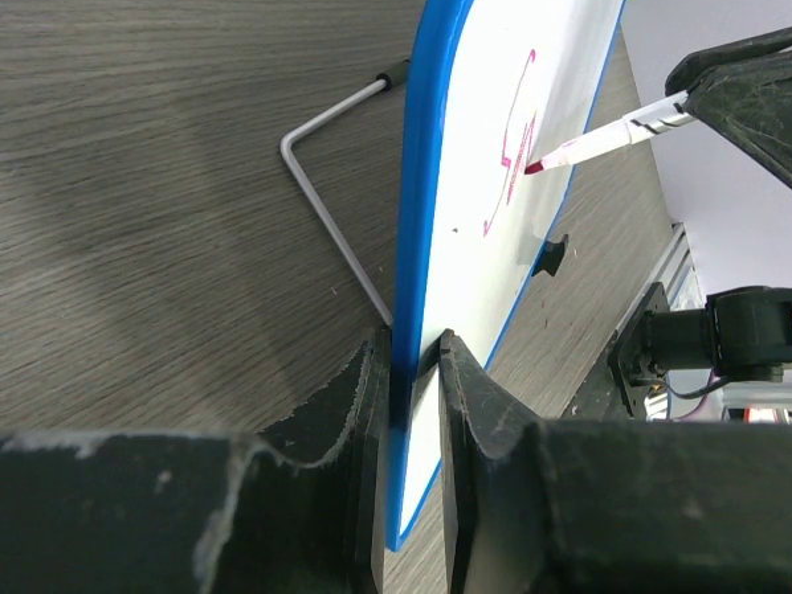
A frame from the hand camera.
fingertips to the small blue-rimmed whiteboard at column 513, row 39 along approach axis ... 0.032 m
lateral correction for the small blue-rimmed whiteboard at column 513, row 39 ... right
